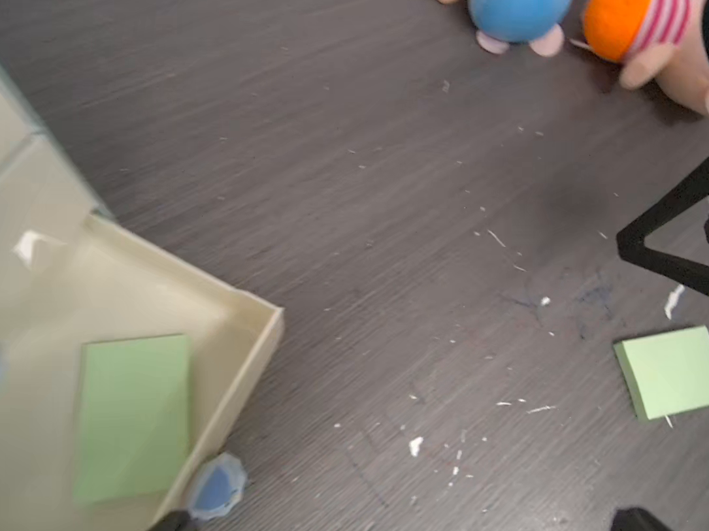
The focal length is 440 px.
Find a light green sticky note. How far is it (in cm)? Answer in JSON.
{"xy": [132, 418], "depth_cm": 23.8}
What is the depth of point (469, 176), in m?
0.352
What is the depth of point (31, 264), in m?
0.202
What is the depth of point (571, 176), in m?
0.374
